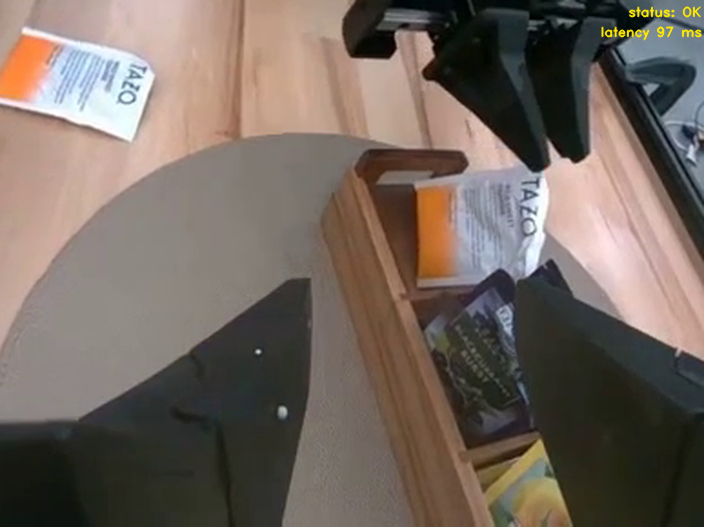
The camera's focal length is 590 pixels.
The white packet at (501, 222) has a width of 66 millimeters.
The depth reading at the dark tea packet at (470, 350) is 273 millimeters.
